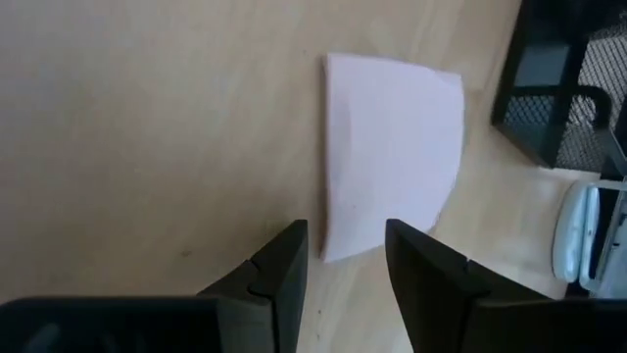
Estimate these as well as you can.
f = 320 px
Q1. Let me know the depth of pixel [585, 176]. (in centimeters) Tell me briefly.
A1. I'd estimate 33.0 centimeters.

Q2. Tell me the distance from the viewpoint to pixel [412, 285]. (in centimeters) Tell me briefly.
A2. Maybe 8.2 centimeters.

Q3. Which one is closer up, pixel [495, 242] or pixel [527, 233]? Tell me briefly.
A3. Looks like pixel [495, 242].

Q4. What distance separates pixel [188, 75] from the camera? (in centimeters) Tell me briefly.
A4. It's roughly 8.0 centimeters from the lens.

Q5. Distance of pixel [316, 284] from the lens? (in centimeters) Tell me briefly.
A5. Somewhere near 11.7 centimeters.

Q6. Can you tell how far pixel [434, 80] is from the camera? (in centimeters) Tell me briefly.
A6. Roughly 13.8 centimeters.

